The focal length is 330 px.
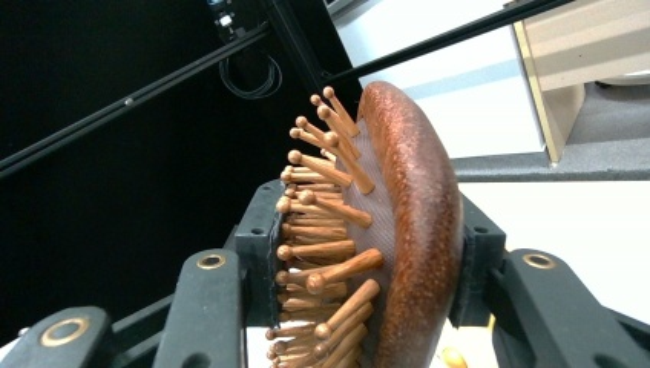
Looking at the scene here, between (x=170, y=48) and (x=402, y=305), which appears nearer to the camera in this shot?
(x=402, y=305)

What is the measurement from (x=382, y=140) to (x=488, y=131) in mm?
1527

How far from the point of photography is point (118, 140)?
3.729ft

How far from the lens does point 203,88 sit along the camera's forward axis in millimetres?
1332

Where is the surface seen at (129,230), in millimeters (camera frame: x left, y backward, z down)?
(694, -1181, 167)

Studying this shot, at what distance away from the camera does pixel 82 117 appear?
1070 millimetres

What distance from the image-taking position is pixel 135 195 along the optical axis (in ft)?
3.89

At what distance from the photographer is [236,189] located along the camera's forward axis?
143.6cm

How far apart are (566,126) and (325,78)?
1.07m

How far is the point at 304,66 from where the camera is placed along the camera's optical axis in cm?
145.1

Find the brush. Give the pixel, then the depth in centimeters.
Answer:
[411, 230], 6.7 centimeters

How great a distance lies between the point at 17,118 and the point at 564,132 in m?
2.00

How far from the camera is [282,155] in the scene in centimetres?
156.2

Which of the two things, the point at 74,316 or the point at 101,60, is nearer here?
the point at 74,316

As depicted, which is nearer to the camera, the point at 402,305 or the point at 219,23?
the point at 402,305

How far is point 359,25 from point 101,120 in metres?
1.10

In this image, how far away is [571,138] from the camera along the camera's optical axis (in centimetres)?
143.5

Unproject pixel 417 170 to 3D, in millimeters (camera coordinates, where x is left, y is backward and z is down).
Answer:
(-20, -70, -3)
